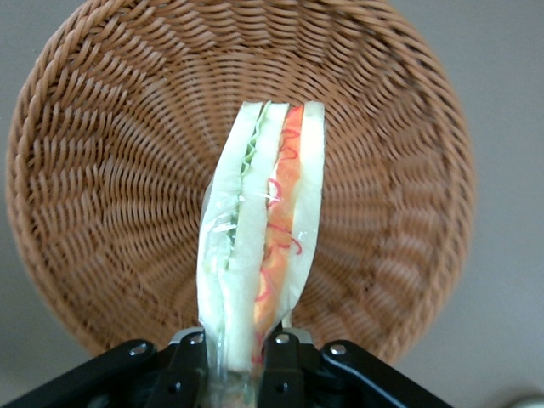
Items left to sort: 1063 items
What's the distance from my viewpoint to the sandwich located at (x=259, y=246) in millimetres? No need to be exact. Return JSON.
Answer:
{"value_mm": 129}
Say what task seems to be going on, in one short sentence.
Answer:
The gripper seems to be moving a wrapped sandwich into or out of a basket.
Check whether pixel (x=257, y=128) lies at a greater depth than pixel (x=415, y=40). Return JSON.
Answer:
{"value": false}
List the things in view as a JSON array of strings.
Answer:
["wrapped sandwich", "round wicker basket", "black gripper", "grey surface"]
For pixel (x=348, y=255) and pixel (x=423, y=134), which is farther from the camera? Return JSON.
Answer:
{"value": "pixel (x=348, y=255)"}
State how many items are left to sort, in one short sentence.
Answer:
There are 1063 items left to sort.
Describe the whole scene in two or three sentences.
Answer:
A black gripper holds a wedge-shaped sandwich in clear plastic wrapping, with white bread and green, orange and red layers. Behind it is a round, brown woven basket resting on a plain grey surface.
Depth estimate for pixel (x=197, y=203), please. In millimetres, please. No need to be exact. Return JSON.
Answer:
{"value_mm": 247}
